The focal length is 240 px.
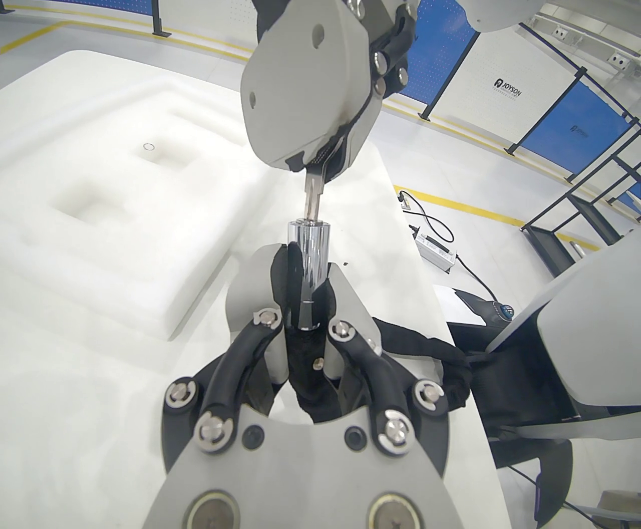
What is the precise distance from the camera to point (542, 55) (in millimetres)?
2005

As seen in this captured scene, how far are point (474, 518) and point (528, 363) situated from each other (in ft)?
1.584

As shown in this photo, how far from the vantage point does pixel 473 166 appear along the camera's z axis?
2.207m

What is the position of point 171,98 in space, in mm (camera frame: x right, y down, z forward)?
(-174, -220, 294)

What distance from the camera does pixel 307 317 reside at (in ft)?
0.354

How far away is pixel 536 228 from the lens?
5.957ft

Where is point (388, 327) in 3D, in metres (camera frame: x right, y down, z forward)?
(0.080, 0.057, 0.234)

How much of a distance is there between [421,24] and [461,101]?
914 mm

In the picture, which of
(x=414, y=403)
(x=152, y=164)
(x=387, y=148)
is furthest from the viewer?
(x=387, y=148)

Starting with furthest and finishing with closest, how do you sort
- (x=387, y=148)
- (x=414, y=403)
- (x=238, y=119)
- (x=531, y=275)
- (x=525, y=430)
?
1. (x=387, y=148)
2. (x=531, y=275)
3. (x=525, y=430)
4. (x=238, y=119)
5. (x=414, y=403)

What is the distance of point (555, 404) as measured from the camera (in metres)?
0.441

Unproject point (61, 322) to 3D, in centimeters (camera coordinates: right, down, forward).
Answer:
(-17.0, 3.7, 15.5)

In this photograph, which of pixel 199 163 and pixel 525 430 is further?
pixel 525 430

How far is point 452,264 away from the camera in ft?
4.018

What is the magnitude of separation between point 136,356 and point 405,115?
3.108m

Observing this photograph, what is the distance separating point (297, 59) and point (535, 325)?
56.0 cm

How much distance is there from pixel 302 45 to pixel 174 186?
0.185 meters

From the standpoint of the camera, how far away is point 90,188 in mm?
193

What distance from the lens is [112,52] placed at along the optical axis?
1627 millimetres

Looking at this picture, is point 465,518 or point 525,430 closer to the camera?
point 465,518

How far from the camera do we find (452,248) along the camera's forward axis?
139.2 cm

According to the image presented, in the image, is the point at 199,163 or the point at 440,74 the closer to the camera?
the point at 199,163

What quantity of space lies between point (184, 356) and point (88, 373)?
0.058 metres
